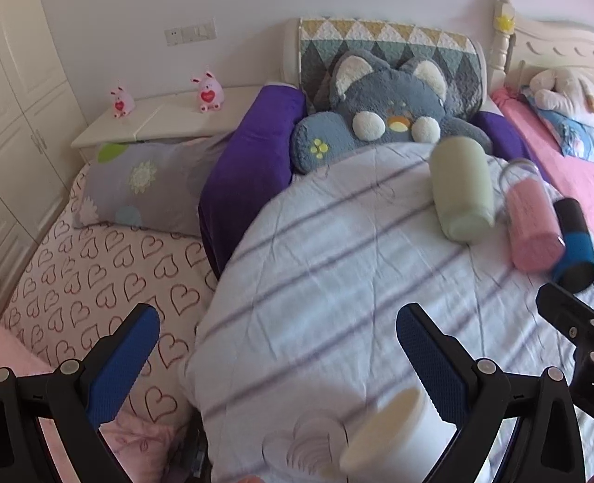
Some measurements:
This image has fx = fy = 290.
Euclidean distance the surface at 96,238 to the surface at 243,67 - 0.94 m
the surface at 96,238 camera distance - 0.88 m
lens-to-surface at 322,200 distance - 0.33 m
camera-to-surface at 53,69 distance - 0.98 m
3D dist the surface at 253,285 to the surface at 322,200 - 0.13 m
lens-to-surface at 243,67 distance - 1.07 m
point-to-point distance the surface at 318,126–the surface at 236,73 - 0.62 m
